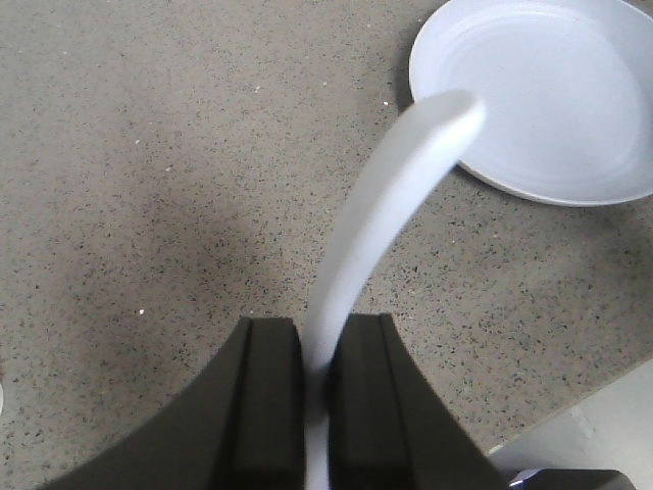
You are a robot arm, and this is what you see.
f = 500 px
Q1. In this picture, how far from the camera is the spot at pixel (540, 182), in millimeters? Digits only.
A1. 371

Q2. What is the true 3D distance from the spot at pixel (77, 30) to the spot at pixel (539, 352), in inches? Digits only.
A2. 19.2

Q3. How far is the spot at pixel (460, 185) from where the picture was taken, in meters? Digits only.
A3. 0.382

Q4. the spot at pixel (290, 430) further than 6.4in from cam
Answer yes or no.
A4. no

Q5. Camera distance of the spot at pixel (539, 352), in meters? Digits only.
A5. 0.326

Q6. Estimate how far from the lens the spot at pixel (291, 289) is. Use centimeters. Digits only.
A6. 34.9

